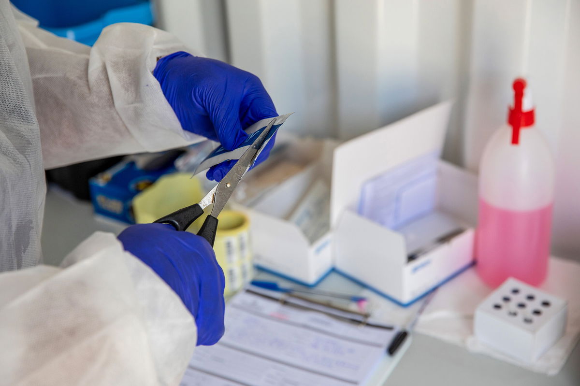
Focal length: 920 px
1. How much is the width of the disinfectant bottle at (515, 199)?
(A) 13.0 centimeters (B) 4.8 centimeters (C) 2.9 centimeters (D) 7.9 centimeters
(D)
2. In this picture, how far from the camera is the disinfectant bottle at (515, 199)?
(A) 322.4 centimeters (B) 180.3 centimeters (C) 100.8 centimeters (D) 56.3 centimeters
(C)
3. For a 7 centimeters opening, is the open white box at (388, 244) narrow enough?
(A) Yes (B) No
(B)
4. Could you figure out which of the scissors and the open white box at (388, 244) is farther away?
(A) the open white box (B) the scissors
(A)
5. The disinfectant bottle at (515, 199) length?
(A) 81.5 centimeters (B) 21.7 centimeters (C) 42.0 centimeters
(B)
